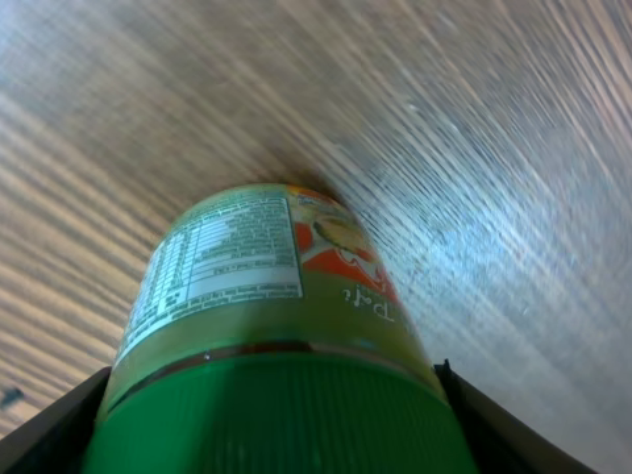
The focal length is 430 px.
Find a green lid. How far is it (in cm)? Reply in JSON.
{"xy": [266, 412], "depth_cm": 5.5}
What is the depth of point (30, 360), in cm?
14.2
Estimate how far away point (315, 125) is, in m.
0.11
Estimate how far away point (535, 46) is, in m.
0.10
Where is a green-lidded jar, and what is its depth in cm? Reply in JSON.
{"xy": [271, 379], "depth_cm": 5.8}
